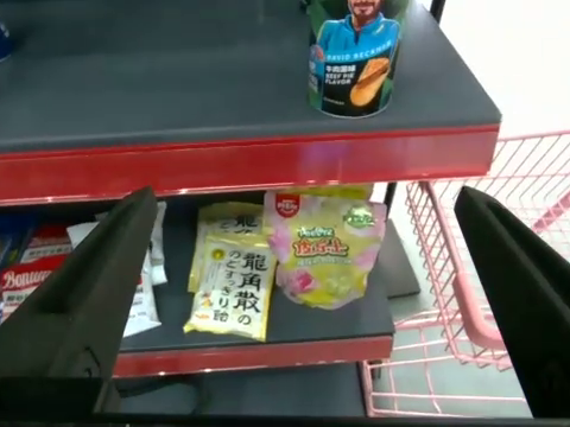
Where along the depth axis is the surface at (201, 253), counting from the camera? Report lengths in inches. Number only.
27.9
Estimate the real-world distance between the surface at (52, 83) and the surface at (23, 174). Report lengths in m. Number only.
0.108
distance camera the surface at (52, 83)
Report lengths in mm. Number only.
340
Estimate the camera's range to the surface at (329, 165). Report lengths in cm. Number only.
29.6
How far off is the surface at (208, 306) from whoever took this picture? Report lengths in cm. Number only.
64.8
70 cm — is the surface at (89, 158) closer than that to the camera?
Yes
